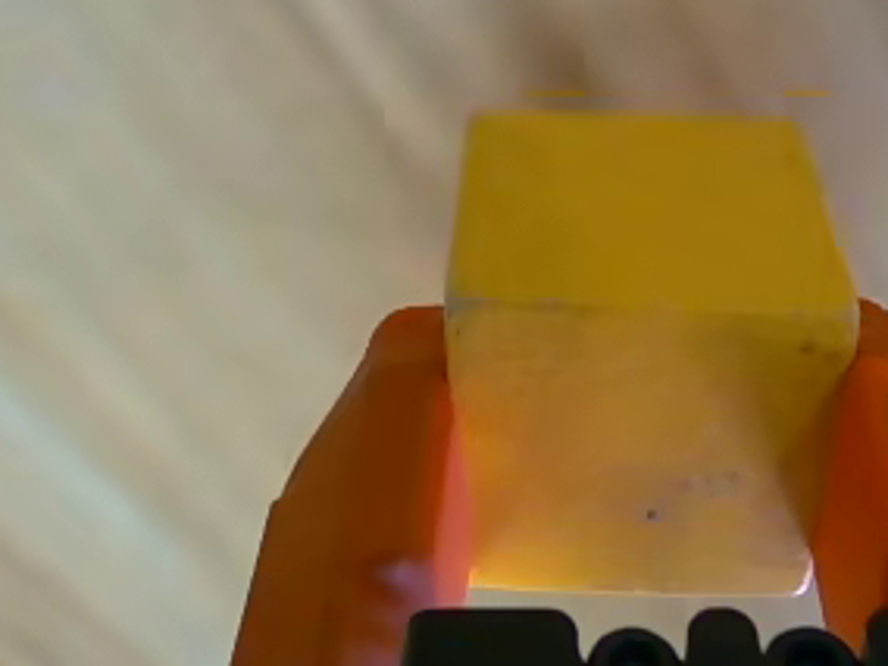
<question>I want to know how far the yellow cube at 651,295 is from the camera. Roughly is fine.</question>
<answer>Approximately 0.12 m.</answer>
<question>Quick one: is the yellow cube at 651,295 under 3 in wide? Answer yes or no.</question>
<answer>Yes.</answer>
